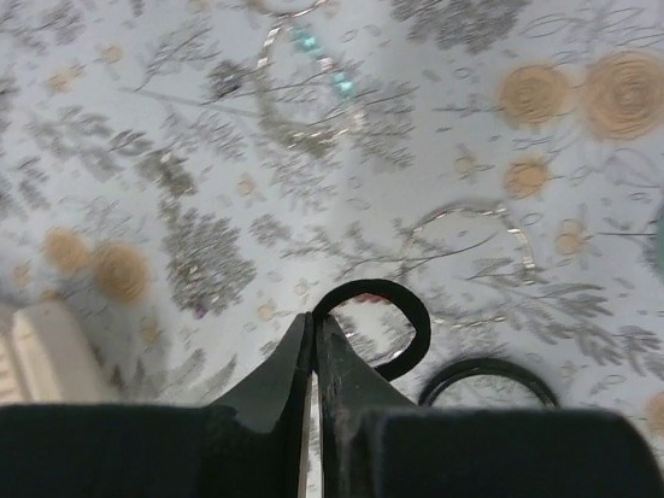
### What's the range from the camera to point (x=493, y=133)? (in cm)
23.4 cm.

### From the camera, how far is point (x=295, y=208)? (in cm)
26.0 cm.

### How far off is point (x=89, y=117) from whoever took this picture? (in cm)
27.4 cm.

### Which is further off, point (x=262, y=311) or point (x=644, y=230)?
Point (x=262, y=311).

